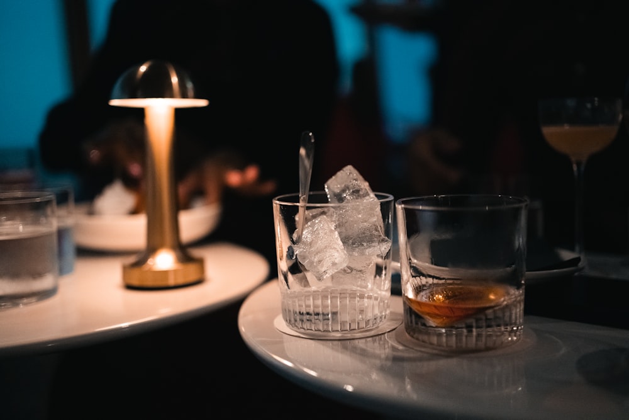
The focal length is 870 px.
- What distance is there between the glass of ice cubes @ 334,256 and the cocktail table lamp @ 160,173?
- Roughly 240 mm.
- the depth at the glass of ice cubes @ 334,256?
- Roughly 653 mm.
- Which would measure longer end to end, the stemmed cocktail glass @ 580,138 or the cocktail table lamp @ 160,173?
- The cocktail table lamp.
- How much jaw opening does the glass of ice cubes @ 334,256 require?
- Roughly 87 mm.
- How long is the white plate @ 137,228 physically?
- Roughly 154 mm.
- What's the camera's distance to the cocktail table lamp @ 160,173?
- Roughly 817 mm.
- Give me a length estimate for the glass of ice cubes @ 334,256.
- Roughly 127 mm.
